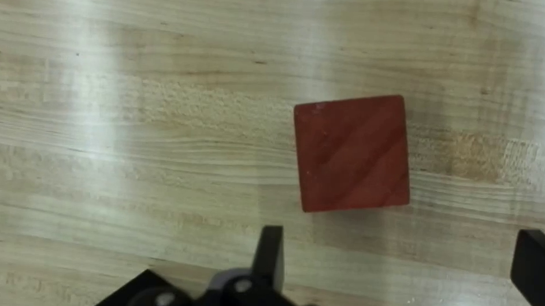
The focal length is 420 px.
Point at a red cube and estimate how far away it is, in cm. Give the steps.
Position in the image: (352, 153)
Opposite edges: (297, 158), (408, 149)
Apparent size = sqrt((408 - 297)^2 + (158 - 149)^2) = 111 px
True size ≈ 4.8 cm
Depth = focal length * true size / apparent size = 420 * 4.8 / 111 = 18.2 cm
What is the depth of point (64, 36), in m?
0.240
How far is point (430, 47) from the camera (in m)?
0.230
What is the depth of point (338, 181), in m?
0.187
